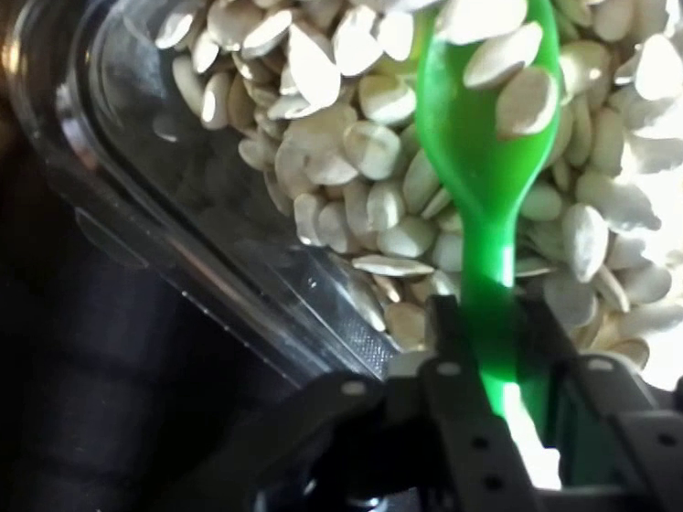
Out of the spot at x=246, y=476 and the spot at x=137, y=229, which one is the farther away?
The spot at x=137, y=229
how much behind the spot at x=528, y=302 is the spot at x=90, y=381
8.3 cm
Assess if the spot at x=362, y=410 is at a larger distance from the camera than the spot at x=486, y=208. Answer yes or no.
No
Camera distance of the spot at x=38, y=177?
20.5 cm
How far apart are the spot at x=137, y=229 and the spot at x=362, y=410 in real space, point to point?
12.8 cm
